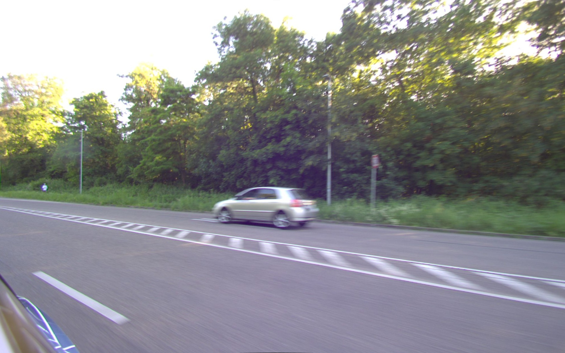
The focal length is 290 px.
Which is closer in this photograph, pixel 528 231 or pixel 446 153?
pixel 528 231

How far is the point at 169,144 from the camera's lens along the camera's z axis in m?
34.8

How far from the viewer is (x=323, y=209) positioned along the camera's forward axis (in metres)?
9.47

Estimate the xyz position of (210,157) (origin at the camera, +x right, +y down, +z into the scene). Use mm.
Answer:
(-6414, -1648, 27752)

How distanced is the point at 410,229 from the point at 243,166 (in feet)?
46.3

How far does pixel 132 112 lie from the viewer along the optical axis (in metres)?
42.8

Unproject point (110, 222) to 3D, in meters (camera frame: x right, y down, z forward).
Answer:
(-6.13, 1.67, 10.70)

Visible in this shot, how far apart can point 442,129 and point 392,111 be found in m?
6.27

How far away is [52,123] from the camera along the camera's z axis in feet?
188

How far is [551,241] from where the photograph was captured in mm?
8793

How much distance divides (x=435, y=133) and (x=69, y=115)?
53.9 metres

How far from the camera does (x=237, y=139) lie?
2365 cm

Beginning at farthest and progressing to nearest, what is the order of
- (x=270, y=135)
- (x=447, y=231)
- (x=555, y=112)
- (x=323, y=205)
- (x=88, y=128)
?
1. (x=88, y=128)
2. (x=270, y=135)
3. (x=555, y=112)
4. (x=447, y=231)
5. (x=323, y=205)

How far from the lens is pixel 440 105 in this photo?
17.5 m

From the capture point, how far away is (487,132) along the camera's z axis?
53.9ft

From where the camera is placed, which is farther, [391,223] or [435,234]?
[391,223]

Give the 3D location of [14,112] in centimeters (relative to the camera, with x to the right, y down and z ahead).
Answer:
(-4810, -1122, 5361)

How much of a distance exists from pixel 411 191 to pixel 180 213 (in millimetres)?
15401

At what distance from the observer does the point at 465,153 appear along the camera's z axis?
57.6ft

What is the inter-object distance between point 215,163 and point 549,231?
2095cm

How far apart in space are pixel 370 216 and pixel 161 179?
28047 millimetres

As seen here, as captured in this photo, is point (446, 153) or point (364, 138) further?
point (364, 138)

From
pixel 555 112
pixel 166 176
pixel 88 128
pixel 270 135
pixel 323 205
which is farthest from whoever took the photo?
pixel 88 128
